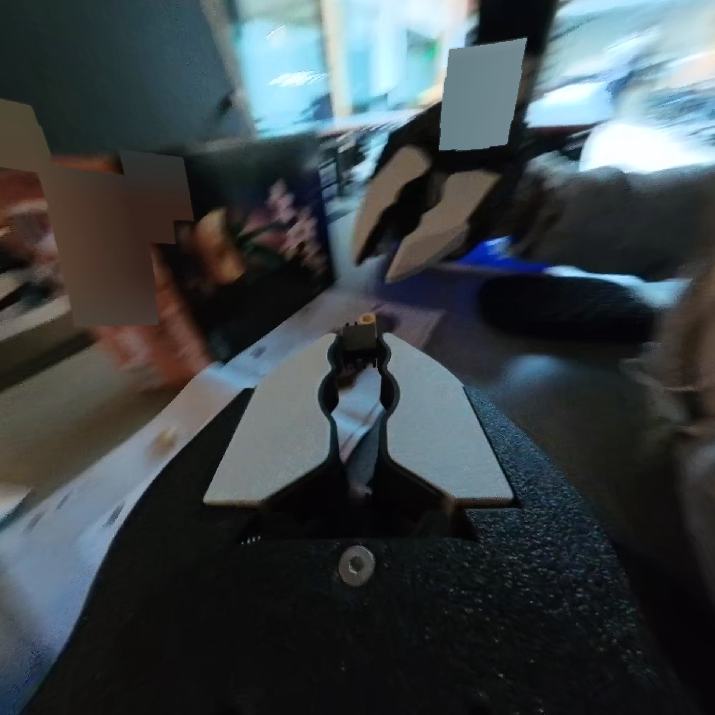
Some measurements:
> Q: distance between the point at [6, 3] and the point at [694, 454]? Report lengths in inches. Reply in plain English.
Roughly 22.2 in in a straight line.
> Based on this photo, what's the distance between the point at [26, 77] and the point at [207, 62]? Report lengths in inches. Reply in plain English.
Estimated: 7.2 in.
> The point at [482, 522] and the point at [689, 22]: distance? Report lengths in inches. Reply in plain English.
Around 259.4 in.
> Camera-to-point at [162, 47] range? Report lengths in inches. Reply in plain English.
Looks like 12.2 in.
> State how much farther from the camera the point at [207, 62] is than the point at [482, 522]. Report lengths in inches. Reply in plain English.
11.3 in farther.
